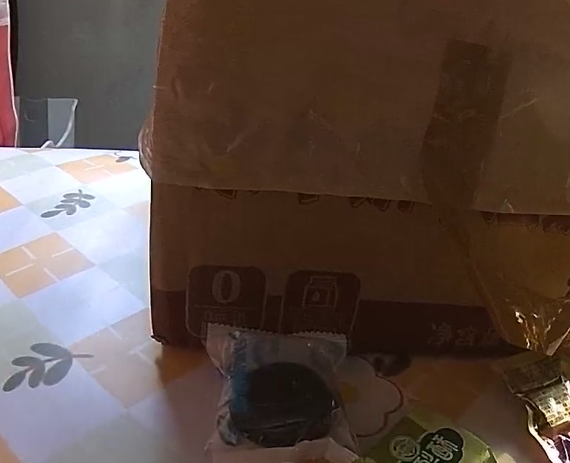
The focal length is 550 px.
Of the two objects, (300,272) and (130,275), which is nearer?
(300,272)

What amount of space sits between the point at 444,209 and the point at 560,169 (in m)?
0.06

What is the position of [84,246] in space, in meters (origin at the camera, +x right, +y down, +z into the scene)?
(-0.131, 0.005, 0.344)

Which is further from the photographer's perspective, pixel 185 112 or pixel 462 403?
pixel 462 403

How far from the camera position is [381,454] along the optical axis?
20.7 cm

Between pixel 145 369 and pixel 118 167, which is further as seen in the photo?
pixel 118 167

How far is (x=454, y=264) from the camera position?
252mm

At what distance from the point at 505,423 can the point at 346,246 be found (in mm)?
122

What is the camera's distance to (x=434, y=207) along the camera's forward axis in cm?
23.3

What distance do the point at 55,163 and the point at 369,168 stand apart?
1.087ft

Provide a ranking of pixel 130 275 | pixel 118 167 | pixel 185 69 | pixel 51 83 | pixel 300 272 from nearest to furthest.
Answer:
pixel 185 69
pixel 300 272
pixel 130 275
pixel 118 167
pixel 51 83

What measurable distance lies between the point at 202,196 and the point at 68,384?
109 mm

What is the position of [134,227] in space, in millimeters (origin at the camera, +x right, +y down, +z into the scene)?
(-103, -5, 369)

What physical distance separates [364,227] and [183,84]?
0.323 feet

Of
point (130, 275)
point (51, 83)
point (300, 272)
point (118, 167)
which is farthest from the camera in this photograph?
point (51, 83)

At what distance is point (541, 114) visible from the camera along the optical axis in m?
0.21

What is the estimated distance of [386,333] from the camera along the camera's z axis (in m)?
0.27

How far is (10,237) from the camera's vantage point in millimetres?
346

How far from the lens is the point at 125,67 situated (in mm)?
1353

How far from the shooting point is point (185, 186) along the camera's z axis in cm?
22.2

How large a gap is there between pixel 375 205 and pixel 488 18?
9.2 centimetres

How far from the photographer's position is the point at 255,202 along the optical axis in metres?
0.23

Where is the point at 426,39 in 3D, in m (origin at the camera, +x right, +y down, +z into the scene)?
(0.050, -0.075, 0.196)
